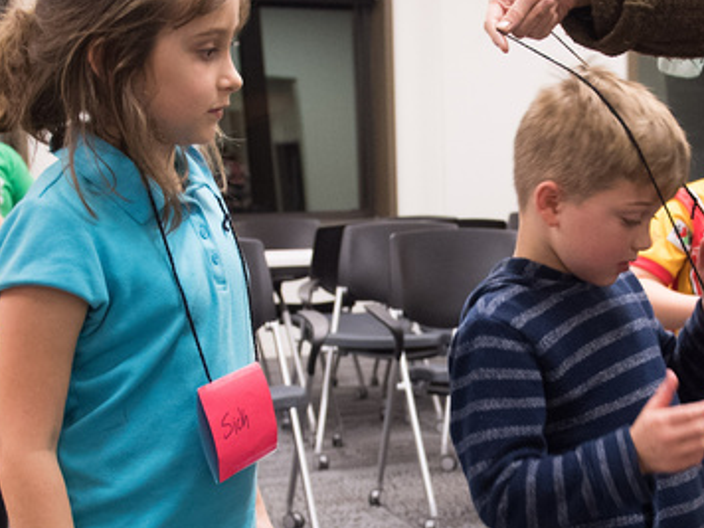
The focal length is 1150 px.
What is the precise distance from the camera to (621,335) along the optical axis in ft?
4.16

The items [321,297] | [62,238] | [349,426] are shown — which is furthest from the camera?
[321,297]

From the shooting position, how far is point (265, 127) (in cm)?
729

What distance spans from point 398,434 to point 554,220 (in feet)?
12.4

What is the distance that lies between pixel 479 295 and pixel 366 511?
264 cm

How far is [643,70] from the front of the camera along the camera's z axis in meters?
7.45

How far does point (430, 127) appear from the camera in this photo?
7.26m

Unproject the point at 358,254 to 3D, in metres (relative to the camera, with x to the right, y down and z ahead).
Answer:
(0.04, -0.04, 4.47)

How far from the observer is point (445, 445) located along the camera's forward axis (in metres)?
4.65

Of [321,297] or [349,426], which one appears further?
[321,297]

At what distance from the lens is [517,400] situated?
1183 mm

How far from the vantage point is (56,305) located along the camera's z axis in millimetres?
1065

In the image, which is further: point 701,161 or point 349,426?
point 701,161

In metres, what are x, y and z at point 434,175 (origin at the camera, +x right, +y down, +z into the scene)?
(0.53, -0.56, 7.28)

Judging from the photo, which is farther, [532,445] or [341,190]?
[341,190]

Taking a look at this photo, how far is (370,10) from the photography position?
23.7ft

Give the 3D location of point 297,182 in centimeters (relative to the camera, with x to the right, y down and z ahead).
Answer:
(-32, -50, 733)

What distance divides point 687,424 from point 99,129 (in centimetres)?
63

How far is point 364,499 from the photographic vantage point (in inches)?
156

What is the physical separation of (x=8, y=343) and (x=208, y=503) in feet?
0.85

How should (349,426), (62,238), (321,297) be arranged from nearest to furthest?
(62,238)
(349,426)
(321,297)

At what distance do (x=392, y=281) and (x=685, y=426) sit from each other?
2.94m

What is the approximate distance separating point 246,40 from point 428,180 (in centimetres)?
139
